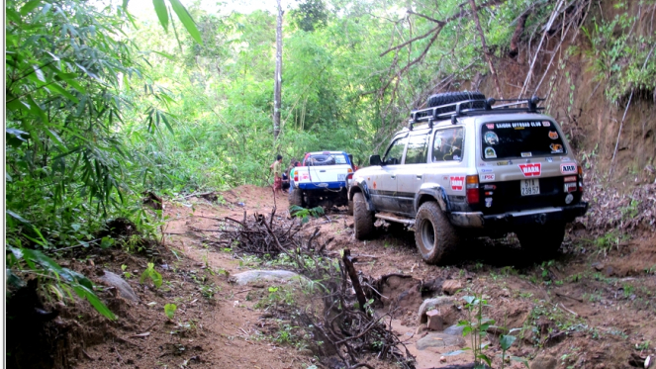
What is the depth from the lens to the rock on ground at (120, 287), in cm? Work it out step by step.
Opposite edges: (102, 274), (139, 299)
Real size across the line of sight ~ 32.8 cm
Size in the image = sqrt((139 - 102)**2 + (299 - 274)**2) = 45 px
Focal length ~ 520 px
Depth = focal length * real size / size in the image = 520 * 32.8 / 45 = 379.0 cm
